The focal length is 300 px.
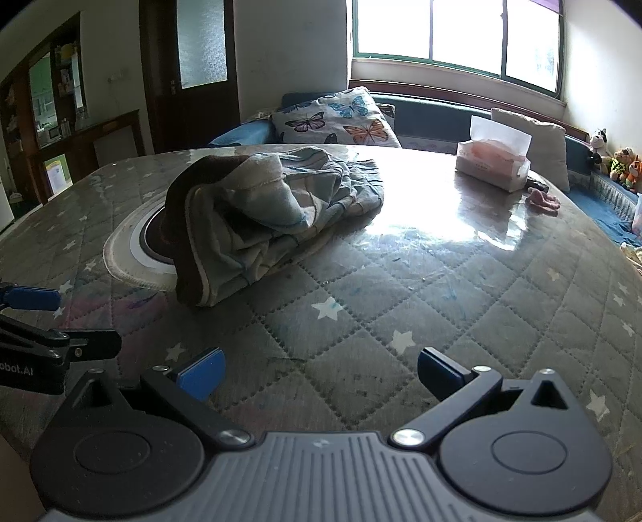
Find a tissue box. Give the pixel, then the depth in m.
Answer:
(494, 161), 0.422 m

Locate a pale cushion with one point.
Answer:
(534, 141)

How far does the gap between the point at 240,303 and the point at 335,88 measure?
1.989m

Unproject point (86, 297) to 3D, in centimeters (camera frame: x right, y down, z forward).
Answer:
(-23.8, 2.0, 23.3)

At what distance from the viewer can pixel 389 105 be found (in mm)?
1577

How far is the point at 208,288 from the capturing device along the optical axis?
0.643 ft

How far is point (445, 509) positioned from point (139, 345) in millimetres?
221

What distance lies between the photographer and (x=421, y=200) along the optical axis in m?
0.376

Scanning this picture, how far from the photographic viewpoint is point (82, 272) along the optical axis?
0.872 ft

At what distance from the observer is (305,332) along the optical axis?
20.2 centimetres

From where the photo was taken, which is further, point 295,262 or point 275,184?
point 295,262

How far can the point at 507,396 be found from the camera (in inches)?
2.95

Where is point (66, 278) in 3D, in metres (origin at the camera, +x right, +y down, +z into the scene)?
(-0.301, 0.000, 0.258)

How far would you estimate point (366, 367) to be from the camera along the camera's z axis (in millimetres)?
180

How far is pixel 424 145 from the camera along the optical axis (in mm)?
1698

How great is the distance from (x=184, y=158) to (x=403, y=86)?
1.973 meters

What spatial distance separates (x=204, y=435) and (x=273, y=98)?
2.188 metres

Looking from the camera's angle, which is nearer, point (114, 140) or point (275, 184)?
point (275, 184)

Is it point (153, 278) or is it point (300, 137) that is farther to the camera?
point (300, 137)
